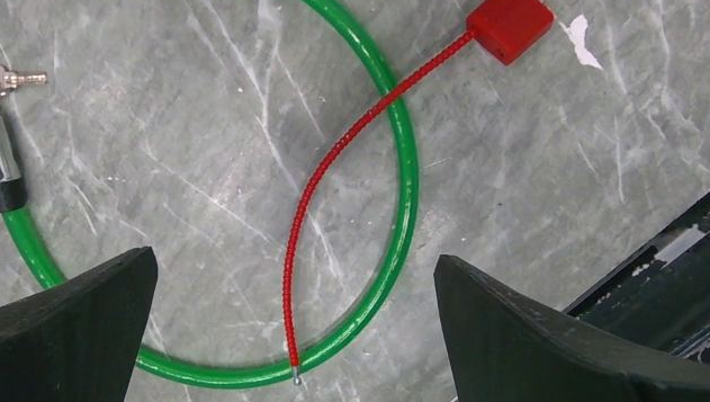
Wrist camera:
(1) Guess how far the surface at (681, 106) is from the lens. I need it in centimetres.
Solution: Roughly 29.7 centimetres.
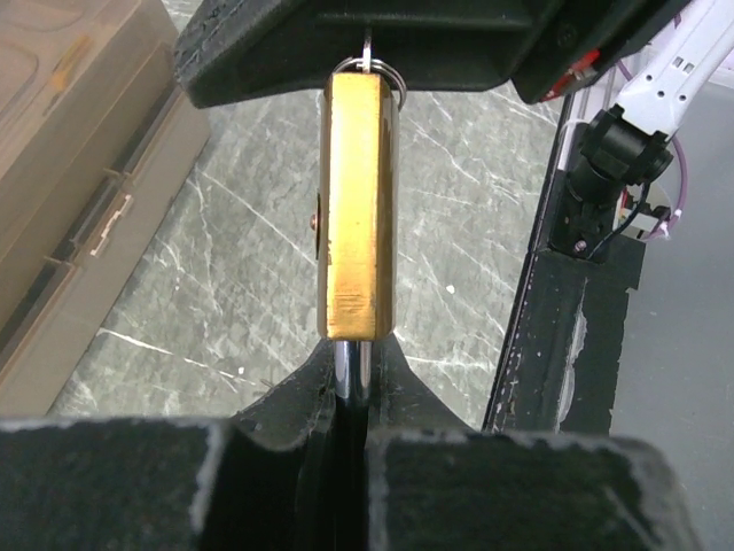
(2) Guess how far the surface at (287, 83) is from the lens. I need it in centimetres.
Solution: Roughly 11.7 centimetres.
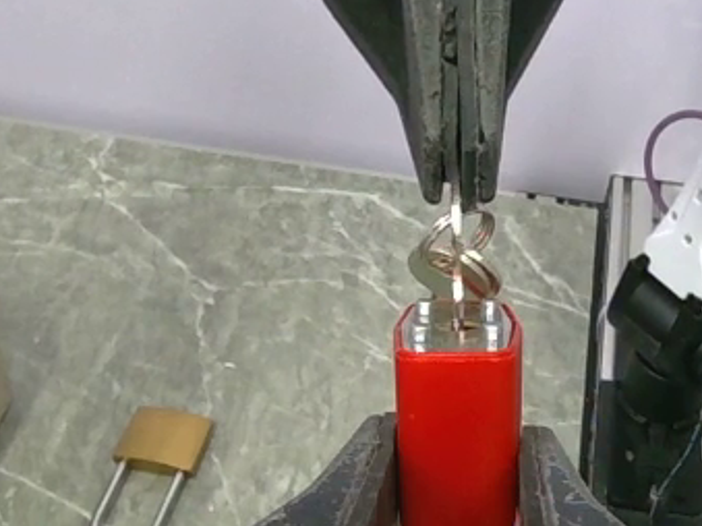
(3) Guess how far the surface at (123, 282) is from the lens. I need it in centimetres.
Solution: Roughly 79.6 centimetres.
